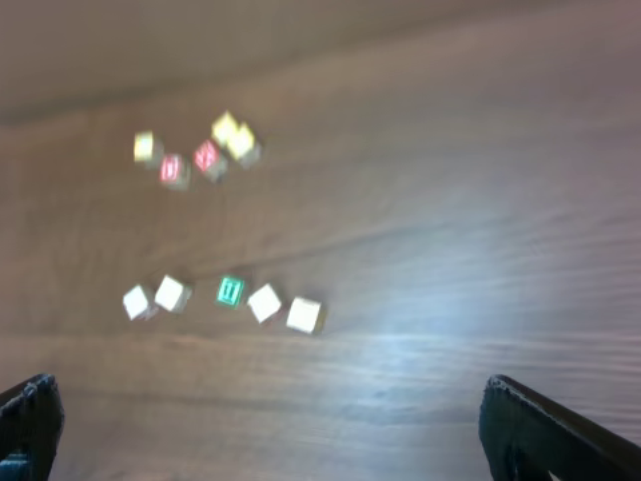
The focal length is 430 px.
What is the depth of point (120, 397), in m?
0.561
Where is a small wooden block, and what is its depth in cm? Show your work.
Pixel: (172, 169)
Edge pixels: (175, 155), (175, 189)
Apparent span = 189 − 155 = 34 px
Actual span ≈ 4.5 cm
Depth = focal length × actual span / apparent span = 430 × 4.5 / 34 = 56.9 cm
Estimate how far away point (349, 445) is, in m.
0.448
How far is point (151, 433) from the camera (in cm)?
53.2
